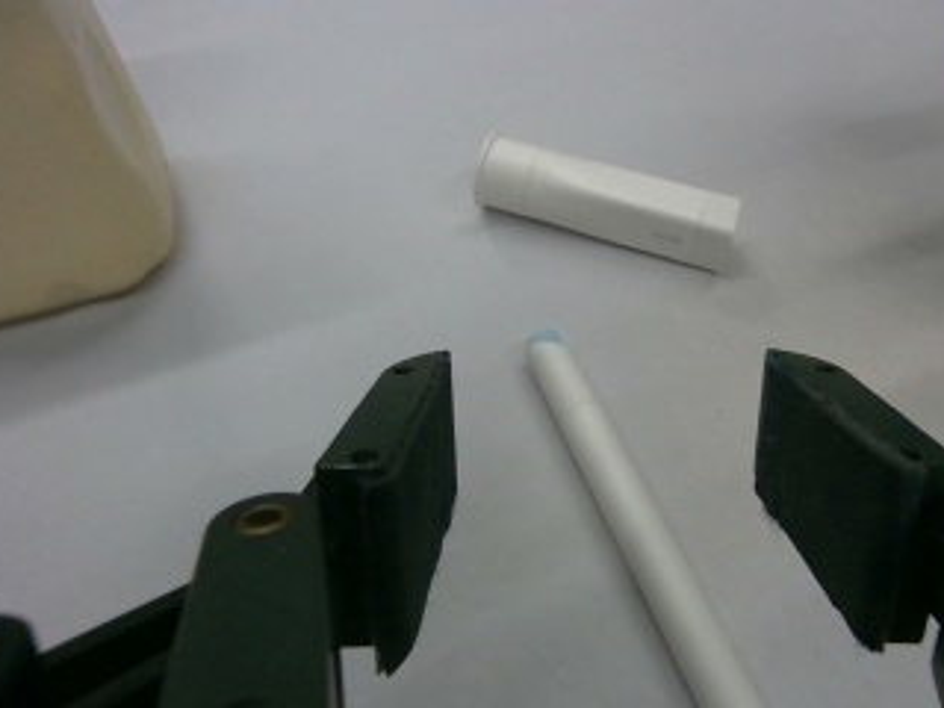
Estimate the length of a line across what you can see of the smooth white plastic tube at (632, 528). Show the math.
Real span ≈ 1.2 cm
Edges: (615, 538), (659, 514)
Span in pixels = sqrt((659 - 615)^2 + (538 - 514)^2) = 50 px
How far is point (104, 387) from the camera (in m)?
0.18
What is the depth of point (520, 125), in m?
0.27
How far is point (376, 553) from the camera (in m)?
0.07
